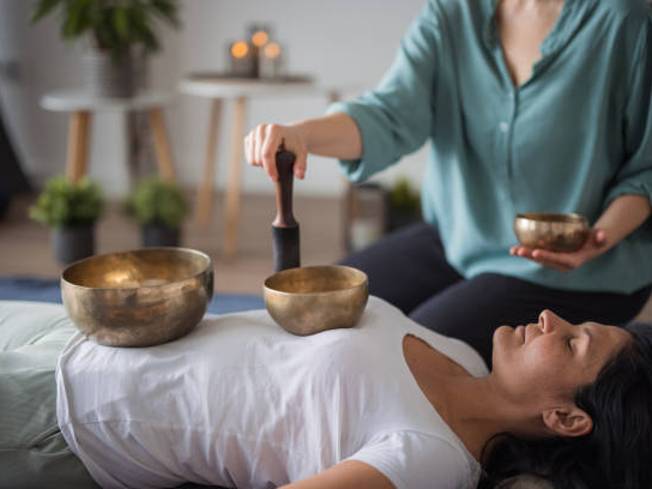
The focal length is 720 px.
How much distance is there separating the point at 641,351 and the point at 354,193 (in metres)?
2.43

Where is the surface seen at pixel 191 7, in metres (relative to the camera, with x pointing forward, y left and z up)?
(4.74, 0.89, 1.56)

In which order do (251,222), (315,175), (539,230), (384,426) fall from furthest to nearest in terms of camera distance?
1. (315,175)
2. (251,222)
3. (539,230)
4. (384,426)

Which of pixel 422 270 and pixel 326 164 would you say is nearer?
pixel 422 270

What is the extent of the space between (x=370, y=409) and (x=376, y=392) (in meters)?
0.03

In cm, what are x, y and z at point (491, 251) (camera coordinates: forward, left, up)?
(172, -40, -2)

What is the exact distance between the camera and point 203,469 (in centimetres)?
114

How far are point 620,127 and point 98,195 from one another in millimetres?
2374

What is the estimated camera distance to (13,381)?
118cm

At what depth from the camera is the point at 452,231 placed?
181 cm

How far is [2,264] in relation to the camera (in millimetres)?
3342

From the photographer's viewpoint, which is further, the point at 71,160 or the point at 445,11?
the point at 71,160

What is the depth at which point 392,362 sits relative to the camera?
44.4 inches

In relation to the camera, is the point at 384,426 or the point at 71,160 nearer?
the point at 384,426

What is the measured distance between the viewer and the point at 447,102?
5.64 feet

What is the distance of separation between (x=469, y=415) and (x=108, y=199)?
3.92m

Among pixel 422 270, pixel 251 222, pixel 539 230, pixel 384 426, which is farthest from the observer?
pixel 251 222

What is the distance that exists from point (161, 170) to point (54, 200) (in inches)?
64.7

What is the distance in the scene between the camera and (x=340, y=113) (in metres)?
1.53

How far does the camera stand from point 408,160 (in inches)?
184

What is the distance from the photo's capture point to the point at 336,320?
1153 mm

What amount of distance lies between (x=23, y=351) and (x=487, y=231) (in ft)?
3.46

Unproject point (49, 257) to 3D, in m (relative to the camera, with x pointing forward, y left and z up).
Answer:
(3.47, 1.34, -0.06)
